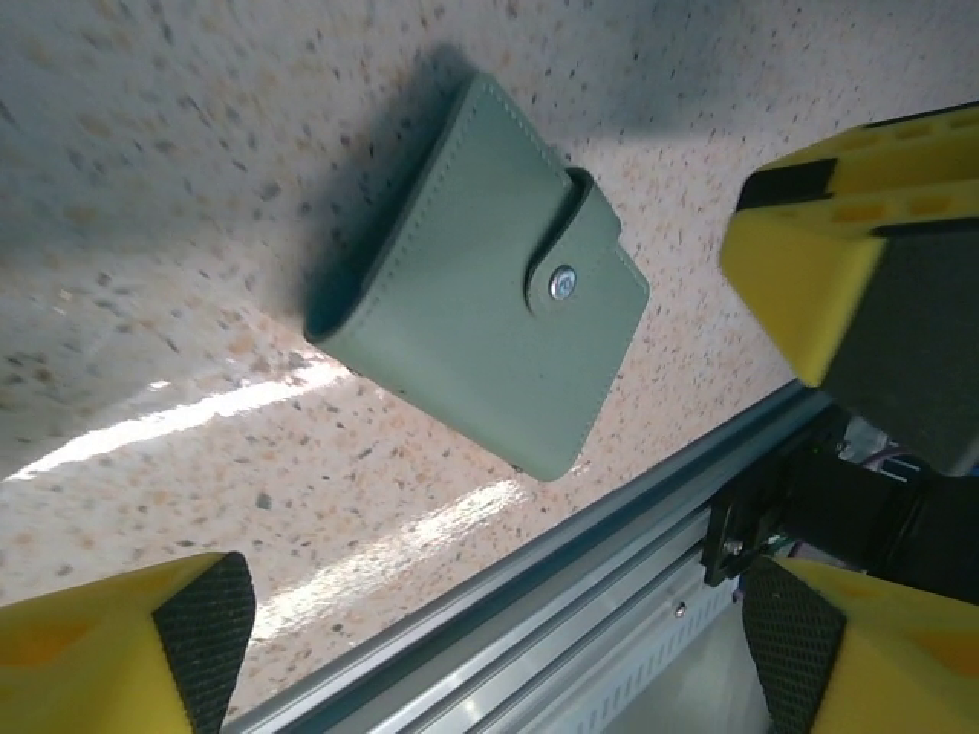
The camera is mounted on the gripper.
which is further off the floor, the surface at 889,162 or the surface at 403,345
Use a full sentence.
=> Of the surface at 889,162 and the surface at 403,345, the surface at 889,162 is higher.
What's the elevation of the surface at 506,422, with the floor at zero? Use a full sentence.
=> The surface at 506,422 is 0.7 in above the floor.
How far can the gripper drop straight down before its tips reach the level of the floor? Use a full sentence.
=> The tool tip's height over the floor is 2.8 in.
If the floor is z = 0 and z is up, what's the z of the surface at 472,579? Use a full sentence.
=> The surface at 472,579 is 0.0 in above the floor.
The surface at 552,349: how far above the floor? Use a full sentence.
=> The surface at 552,349 is 0.6 in above the floor.
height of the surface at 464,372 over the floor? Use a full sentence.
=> Measured up from the floor, the surface at 464,372 is at 0.7 in.
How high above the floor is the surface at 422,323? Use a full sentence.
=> Measured up from the floor, the surface at 422,323 is at 0.7 in.
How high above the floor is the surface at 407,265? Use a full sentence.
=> Measured up from the floor, the surface at 407,265 is at 0.7 in.
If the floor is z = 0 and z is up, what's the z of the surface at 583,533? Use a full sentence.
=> Measured up from the floor, the surface at 583,533 is at 0.0 in.
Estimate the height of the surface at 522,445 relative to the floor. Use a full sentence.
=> The surface at 522,445 is 0.6 in above the floor.
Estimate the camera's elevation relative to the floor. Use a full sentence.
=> The camera is 4.9 in above the floor.
